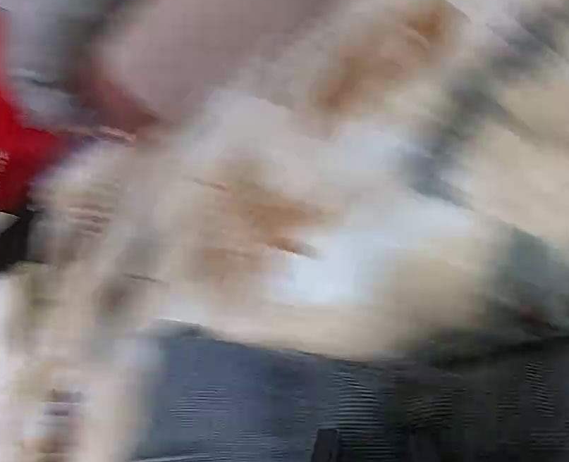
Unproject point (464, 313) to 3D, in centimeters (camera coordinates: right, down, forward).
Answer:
(7.5, 3.3, 16.7)

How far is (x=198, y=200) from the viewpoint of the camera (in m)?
0.391

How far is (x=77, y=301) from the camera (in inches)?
19.84

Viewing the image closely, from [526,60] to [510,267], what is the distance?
14.1cm

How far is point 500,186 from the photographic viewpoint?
190 millimetres

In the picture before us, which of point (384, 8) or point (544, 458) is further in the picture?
point (384, 8)

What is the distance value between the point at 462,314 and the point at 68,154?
2.461ft

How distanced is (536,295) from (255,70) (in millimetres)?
420

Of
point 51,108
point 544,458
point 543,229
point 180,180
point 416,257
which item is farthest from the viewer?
point 51,108

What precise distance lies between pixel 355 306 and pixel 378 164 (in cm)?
9.1

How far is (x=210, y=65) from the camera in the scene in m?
0.577

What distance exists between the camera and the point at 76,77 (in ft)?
2.052

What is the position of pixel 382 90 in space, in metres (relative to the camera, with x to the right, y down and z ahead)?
(0.065, -0.103, 0.297)

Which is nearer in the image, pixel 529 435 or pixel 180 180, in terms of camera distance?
pixel 529 435

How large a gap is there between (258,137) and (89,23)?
39.4cm

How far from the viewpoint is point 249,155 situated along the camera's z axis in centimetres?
37.1

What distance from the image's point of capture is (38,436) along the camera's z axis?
1.269ft

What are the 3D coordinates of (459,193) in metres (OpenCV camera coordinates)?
(0.085, -0.021, 0.202)

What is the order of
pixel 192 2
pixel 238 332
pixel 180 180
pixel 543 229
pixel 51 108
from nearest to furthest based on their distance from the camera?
pixel 543 229, pixel 238 332, pixel 180 180, pixel 192 2, pixel 51 108

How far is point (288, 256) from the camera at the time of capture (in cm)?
26.6

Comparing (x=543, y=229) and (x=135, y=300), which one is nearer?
(x=543, y=229)

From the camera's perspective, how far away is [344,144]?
289 millimetres

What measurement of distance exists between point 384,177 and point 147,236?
10.77 inches
